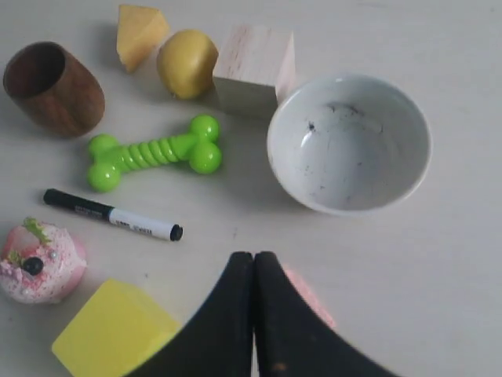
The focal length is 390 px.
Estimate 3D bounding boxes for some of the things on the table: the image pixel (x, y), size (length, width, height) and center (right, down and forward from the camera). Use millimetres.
white bowl: [350, 144], [123, 121, 54], [80, -32, 336] mm
green bone toy: [111, 159], [128, 56, 27], [-92, -31, 379] mm
brown wooden cup: [44, 79], [75, 69, 75], [-195, -96, 395] mm

